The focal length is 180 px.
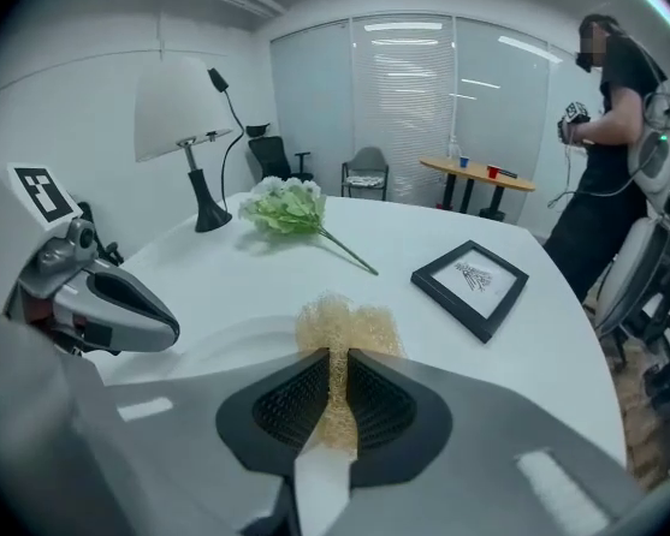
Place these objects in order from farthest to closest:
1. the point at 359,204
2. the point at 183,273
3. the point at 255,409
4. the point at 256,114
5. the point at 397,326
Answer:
the point at 256,114 → the point at 359,204 → the point at 183,273 → the point at 397,326 → the point at 255,409

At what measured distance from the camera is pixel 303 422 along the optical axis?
79mm

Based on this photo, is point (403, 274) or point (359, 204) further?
point (359, 204)

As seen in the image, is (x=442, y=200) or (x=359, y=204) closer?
(x=359, y=204)

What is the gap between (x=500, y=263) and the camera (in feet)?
0.690

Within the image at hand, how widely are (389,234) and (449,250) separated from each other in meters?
0.103

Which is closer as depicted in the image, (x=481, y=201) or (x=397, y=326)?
(x=397, y=326)

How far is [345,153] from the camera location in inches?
76.85

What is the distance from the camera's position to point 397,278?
0.222 metres

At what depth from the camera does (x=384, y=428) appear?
67mm

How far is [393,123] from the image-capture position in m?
1.557

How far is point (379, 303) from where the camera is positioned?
19.4 centimetres

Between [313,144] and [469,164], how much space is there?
1790 millimetres

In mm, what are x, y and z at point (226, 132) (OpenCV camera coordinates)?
(-234, -286, 301)

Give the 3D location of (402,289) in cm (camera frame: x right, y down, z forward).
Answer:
(8.0, 2.5, 20.7)

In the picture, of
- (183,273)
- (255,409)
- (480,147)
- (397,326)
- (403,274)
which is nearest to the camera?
(255,409)

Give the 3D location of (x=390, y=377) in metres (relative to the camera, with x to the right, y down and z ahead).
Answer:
(0.024, 0.049, 0.071)

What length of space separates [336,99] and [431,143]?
3.879 ft

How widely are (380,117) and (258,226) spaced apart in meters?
2.074

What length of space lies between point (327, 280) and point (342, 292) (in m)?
0.028

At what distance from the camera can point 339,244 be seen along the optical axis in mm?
260

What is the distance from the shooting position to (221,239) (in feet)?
1.083

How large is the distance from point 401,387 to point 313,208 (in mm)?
281
